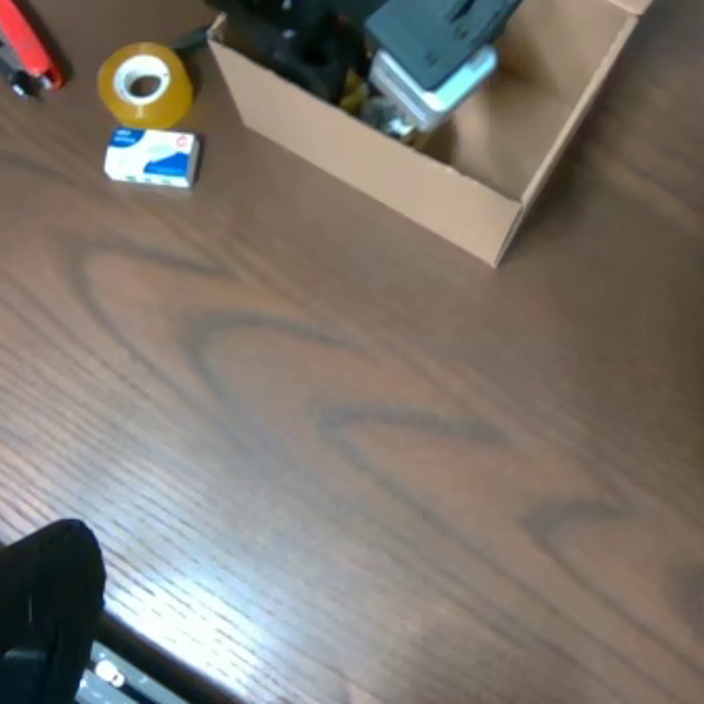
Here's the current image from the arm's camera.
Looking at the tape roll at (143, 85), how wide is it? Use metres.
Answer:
0.057 metres
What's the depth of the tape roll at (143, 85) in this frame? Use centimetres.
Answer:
44.7 centimetres
